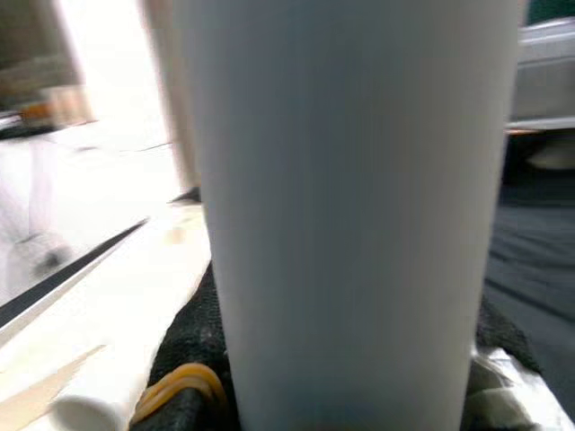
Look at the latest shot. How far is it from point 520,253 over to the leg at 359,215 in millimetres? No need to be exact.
431
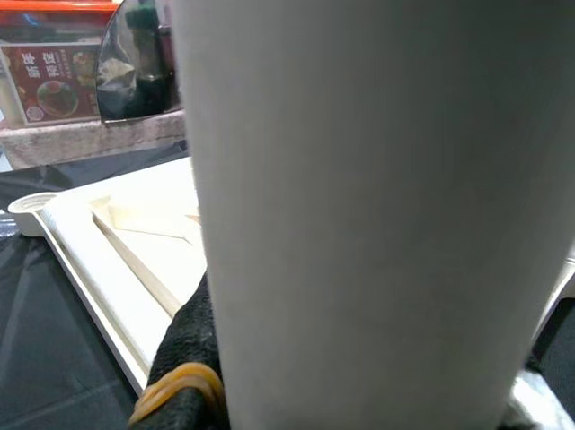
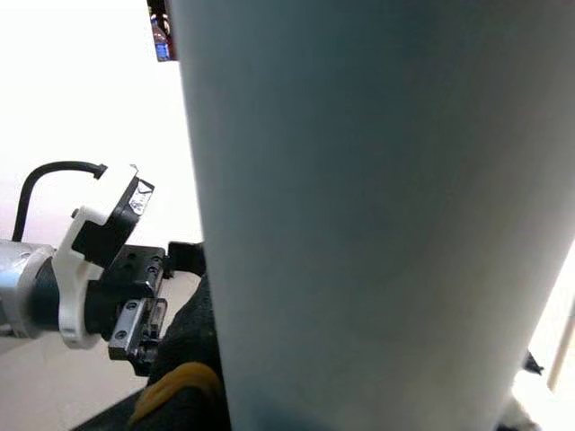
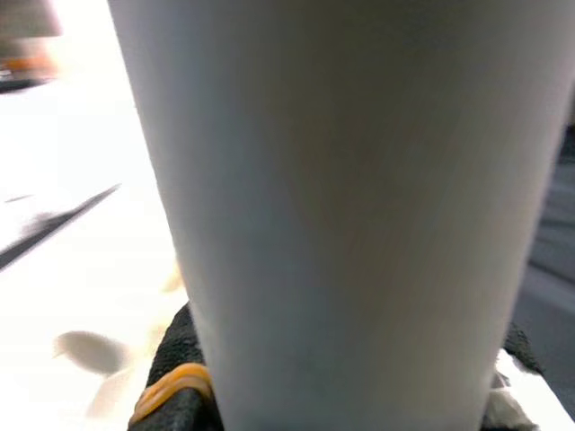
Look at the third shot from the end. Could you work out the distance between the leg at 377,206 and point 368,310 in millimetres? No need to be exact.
15
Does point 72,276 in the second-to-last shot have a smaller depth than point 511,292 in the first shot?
yep
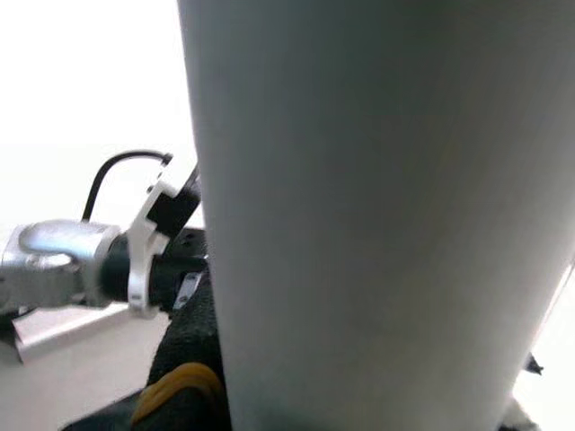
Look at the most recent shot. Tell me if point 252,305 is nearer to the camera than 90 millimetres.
yep
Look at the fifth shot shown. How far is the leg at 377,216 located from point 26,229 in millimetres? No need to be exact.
289
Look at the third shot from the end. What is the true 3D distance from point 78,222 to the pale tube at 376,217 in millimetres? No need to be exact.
180
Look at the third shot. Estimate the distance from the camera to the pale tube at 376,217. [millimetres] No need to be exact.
44
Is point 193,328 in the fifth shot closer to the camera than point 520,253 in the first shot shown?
yep
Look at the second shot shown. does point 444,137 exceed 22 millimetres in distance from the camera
yep
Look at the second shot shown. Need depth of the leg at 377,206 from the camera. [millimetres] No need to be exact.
43
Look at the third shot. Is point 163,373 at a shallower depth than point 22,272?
yep
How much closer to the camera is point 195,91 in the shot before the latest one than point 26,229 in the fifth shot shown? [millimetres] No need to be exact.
212
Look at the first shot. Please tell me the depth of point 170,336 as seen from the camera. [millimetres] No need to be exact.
65
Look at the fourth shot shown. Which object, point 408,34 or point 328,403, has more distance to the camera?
point 328,403
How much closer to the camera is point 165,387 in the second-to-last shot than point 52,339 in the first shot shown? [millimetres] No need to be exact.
282
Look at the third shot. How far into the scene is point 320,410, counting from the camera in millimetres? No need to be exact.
60
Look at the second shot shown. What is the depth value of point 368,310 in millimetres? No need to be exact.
49
